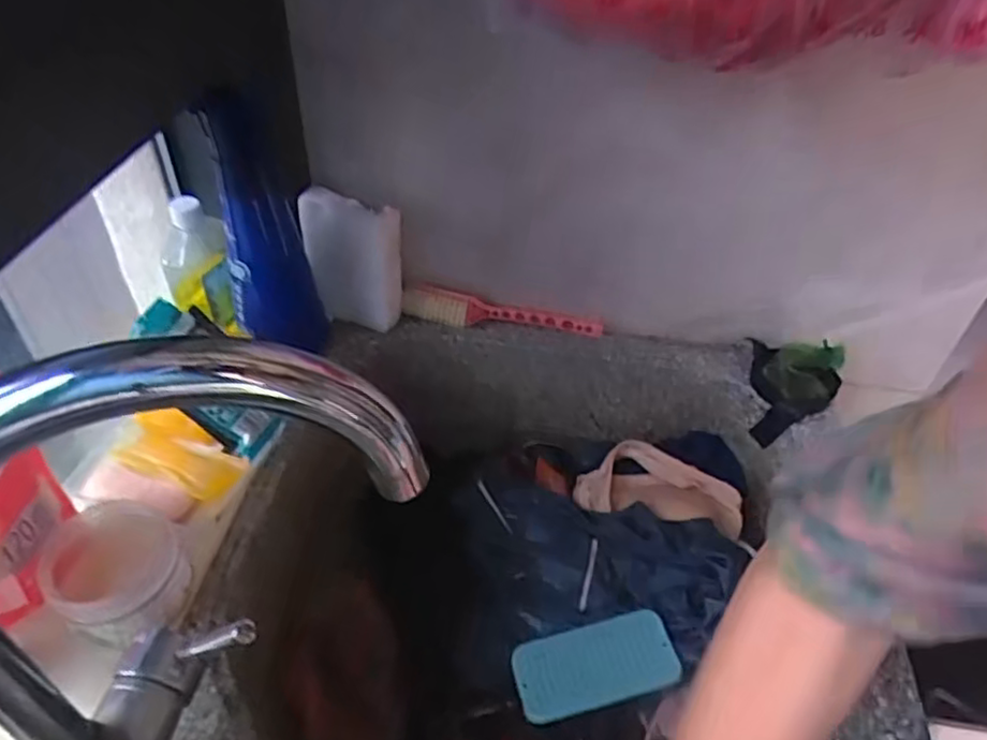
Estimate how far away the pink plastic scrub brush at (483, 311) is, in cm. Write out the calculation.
Edges: (401, 294), (599, 336)
Real size parallel to the image plane ≈ 21.9 cm
Size in the image = √((599 - 401)² + (336 - 294)²) = 202 px
Focal length ≈ 700 px
Depth = focal length · real size / size in the image = 700 · 21.9 / 202 = 75.9 cm
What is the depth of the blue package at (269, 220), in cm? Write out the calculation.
Edges: (212, 90), (292, 346)
Real size parallel to the image plane ≈ 25.3 cm
Size in the image = √((292 - 212)² + (346 - 90)²) = 268 px
Depth = focal length · real size / size in the image = 700 · 25.3 / 268 = 66.1 cm
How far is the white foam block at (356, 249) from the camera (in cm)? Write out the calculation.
Edges: (314, 184), (386, 331)
Real size parallel to the image plane ≈ 16.5 cm
Size in the image = √((386 - 314)² + (331 - 184)²) = 164 px
Depth = focal length · real size / size in the image = 700 · 16.5 / 164 = 70.4 cm
